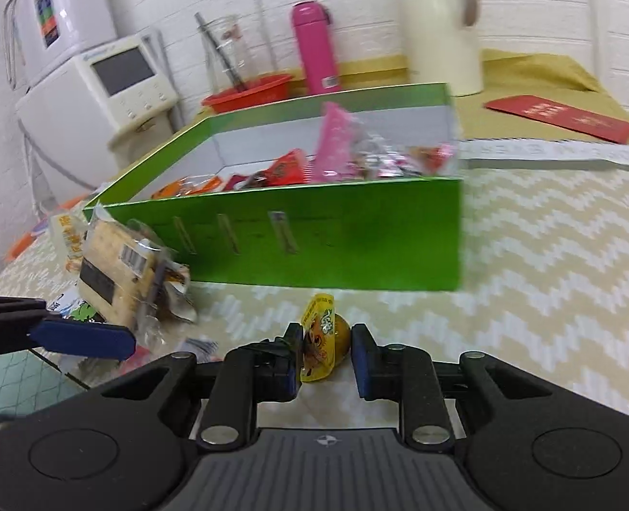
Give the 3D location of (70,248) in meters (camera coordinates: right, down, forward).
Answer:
(-0.206, -0.004, 0.253)

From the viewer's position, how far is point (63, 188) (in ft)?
2.71

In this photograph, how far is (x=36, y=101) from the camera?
2.154 ft

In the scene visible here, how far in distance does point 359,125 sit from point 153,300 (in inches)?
6.07

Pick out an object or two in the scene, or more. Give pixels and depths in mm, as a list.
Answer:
- small yellow jelly cup [320, 344]: 139 mm
- worktop [568, 267]: 172 mm
- green box [307, 243]: 193 mm

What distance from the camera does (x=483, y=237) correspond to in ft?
0.70

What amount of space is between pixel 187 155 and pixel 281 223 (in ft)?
0.77

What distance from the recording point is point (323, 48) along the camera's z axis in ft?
1.86

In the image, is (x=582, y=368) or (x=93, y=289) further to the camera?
(x=93, y=289)

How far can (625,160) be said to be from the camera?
243 millimetres

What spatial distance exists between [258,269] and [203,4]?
0.74 meters

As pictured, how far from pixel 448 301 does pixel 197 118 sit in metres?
0.78

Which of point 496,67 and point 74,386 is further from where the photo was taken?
point 496,67

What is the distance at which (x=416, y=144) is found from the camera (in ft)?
1.12

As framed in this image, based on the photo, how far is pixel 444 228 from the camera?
6.40 inches

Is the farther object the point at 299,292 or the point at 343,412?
the point at 299,292

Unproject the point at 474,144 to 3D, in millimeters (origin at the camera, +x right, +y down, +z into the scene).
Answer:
(163, -113, 329)

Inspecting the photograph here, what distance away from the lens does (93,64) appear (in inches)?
23.06
